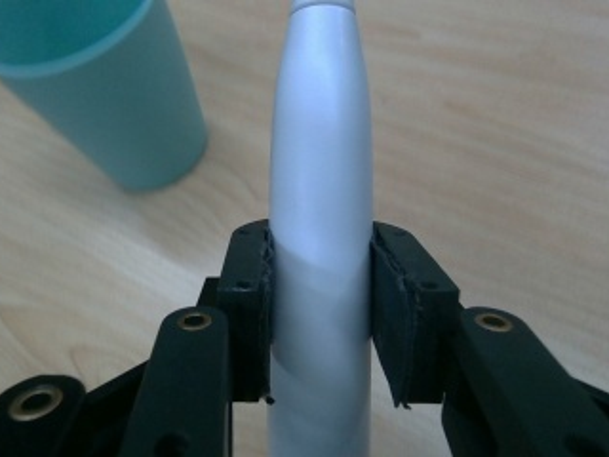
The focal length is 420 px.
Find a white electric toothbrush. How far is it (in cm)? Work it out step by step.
Position in the image: (318, 172)
Opposite edges: (270, 228), (371, 228)
Apparent size = 371 - 270 = 101 px
Actual size ≈ 2.3 cm
Distance = focal length · actual size / apparent size = 420 · 2.3 / 101 = 9.6 cm
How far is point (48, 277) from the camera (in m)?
0.236
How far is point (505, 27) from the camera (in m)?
0.273
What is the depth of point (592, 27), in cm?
26.2
